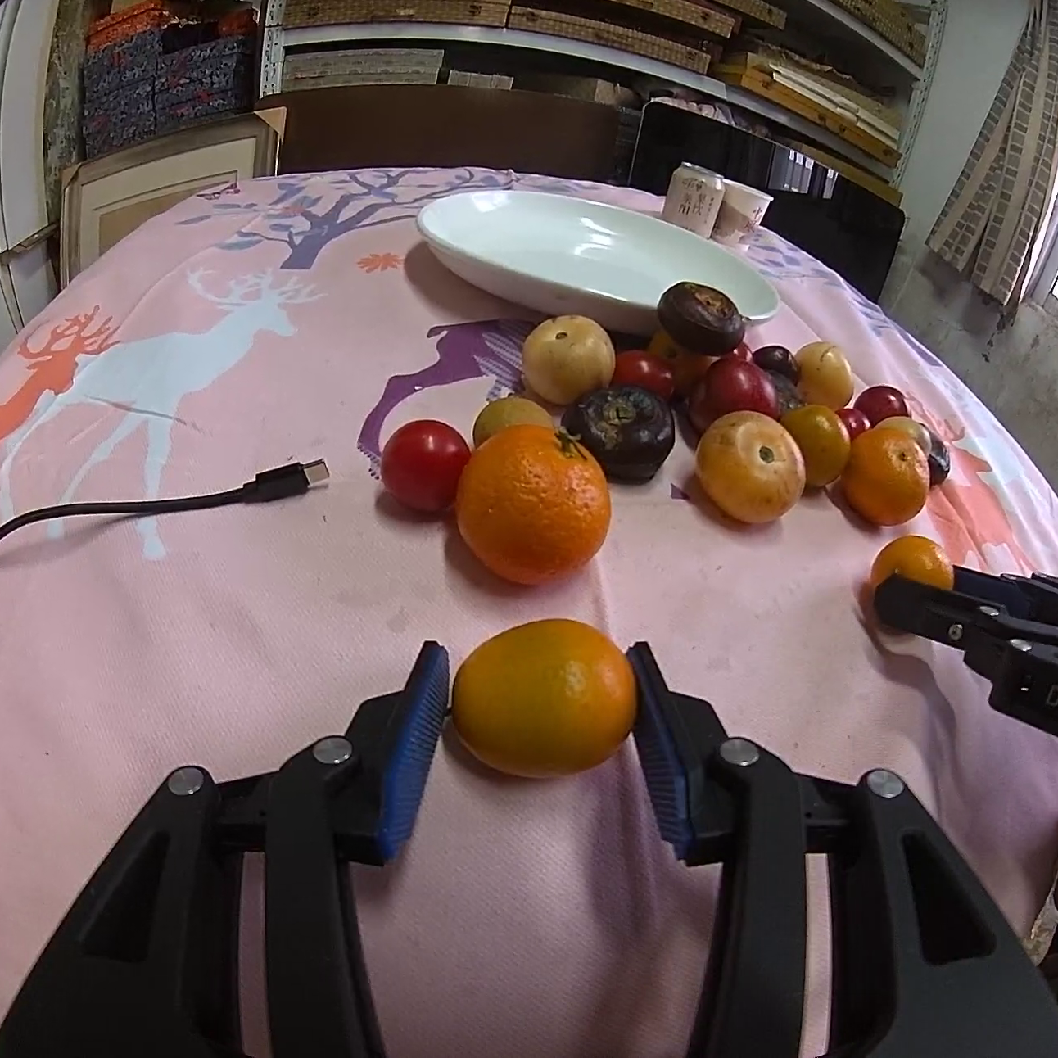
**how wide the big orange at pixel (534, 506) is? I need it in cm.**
4.4 centimetres

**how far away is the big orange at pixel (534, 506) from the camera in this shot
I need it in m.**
0.128 metres

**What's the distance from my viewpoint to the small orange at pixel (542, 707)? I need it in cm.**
9.5 centimetres

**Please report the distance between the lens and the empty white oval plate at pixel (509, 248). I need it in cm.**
33.0 centimetres

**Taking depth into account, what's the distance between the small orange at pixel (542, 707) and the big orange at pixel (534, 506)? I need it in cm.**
5.2 centimetres

